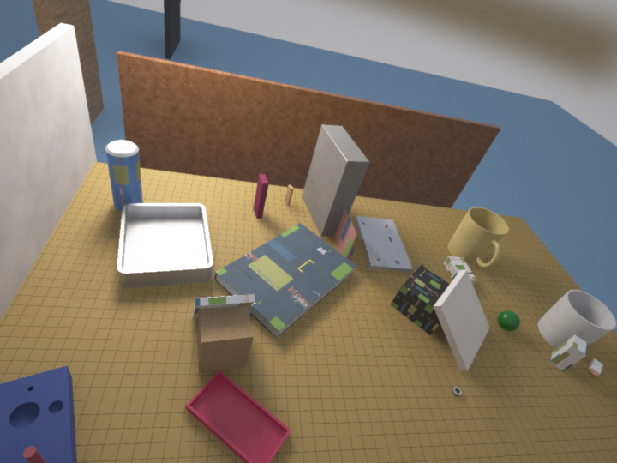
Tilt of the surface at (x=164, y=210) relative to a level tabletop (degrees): 90
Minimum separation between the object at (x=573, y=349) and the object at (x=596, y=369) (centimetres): 4.3
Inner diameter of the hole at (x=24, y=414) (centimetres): 2.8
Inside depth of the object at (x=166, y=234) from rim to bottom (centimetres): 3.1
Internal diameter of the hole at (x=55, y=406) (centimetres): 1.5
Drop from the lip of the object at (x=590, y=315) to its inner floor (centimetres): 8.5
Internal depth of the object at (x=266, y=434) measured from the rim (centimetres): 0.9
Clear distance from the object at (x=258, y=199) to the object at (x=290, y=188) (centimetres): 7.0
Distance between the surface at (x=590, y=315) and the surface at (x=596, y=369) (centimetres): 10.4
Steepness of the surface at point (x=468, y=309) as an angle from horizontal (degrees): 41
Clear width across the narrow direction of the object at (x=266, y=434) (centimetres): 5.5
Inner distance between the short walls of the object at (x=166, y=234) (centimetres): 16.1
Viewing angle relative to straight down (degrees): 50
